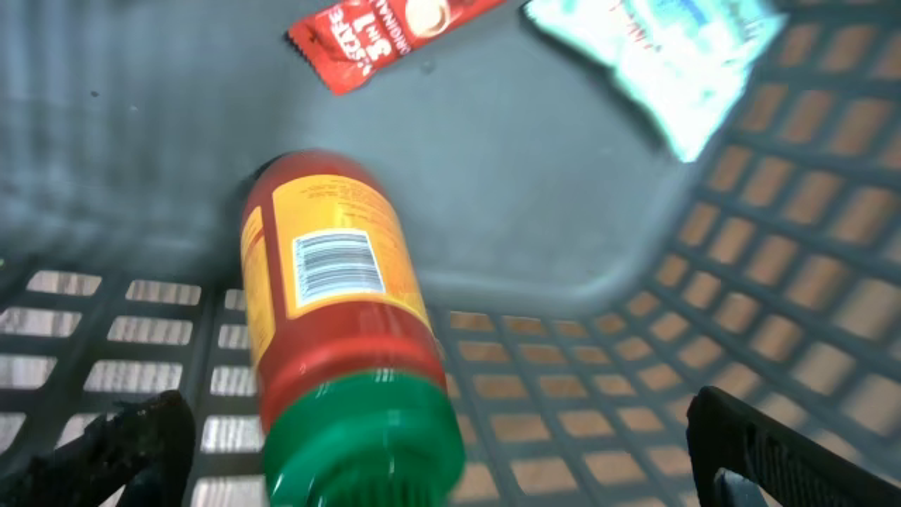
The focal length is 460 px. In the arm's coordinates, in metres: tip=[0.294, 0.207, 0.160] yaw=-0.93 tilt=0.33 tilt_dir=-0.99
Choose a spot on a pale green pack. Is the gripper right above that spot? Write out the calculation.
Pale green pack: pixel (680, 48)
Spot straight below the gripper: (349, 191)
Offset right in the picture ≈ 0.155 m
Offset up in the picture ≈ 0.064 m
Picture right, in the arm's axes = (cos(yaw), sin(yaw)) = (cos(-0.93), sin(-0.93)) = (0.598, -0.802)
Picture up, in the arm's axes = (-sin(yaw), cos(yaw)) = (0.802, 0.598)
Move = offset right × picture right + offset up × picture up = 0.155 × (0.598, -0.802) + 0.064 × (0.802, 0.598) = (0.144, -0.086) m
Goal = tip + move = (0.294, 0.207) + (0.144, -0.086) = (0.438, 0.121) m
Distance to move = √(0.144² + (-0.086)²) = 0.168 m
Lined up (within 0.02 m)? 0.168 ≥ 0.02, so no
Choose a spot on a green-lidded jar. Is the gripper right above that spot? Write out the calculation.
Green-lidded jar: pixel (363, 449)
Spot straight below the gripper: (349, 191)
Offset right in the picture ≈ -0.017 m (measured parallel to the ground, though from here the point appears right of the landing spot)
Offset up in the picture ≈ -0.006 m
Picture right, in the arm's axes = (cos(yaw), sin(yaw)) = (cos(-0.93), sin(-0.93)) = (0.598, -0.802)
Picture up, in the arm's axes = (-sin(yaw), cos(yaw)) = (0.802, 0.598)
Move = offset right × picture right + offset up × picture up = -0.017 × (0.598, -0.802) + (-0.006) × (0.802, 0.598) = (-0.015, 0.010) m
Goal = tip + move = (0.294, 0.207) + (-0.015, 0.010) = (0.279, 0.217) m
Distance to move = √((-0.015)² + 0.010²) = 0.018 m
Lined up (within 0.02 m)? 0.018 < 0.02, so yes
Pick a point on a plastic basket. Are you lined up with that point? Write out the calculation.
Plastic basket: pixel (742, 302)
Spot straight below the gripper: (349, 191)
Offset right in the picture ≈ 0.190 m
Offset up in the picture ≈ -0.056 m
Picture right, in the arm's axes = (cos(yaw), sin(yaw)) = (cos(-0.93), sin(-0.93)) = (0.598, -0.802)
Picture up, in the arm's axes = (-sin(yaw), cos(yaw)) = (0.802, 0.598)
Move = offset right × picture right + offset up × picture up = 0.190 × (0.598, -0.802) + (-0.056) × (0.802, 0.598) = (0.069, -0.186) m
Goal = tip + move = (0.294, 0.207) + (0.069, -0.186) = (0.363, 0.021) m
Distance to move = √(0.069² + (-0.186)²) = 0.198 m
Lined up (within 0.02 m)? 0.198 ≥ 0.02, so no
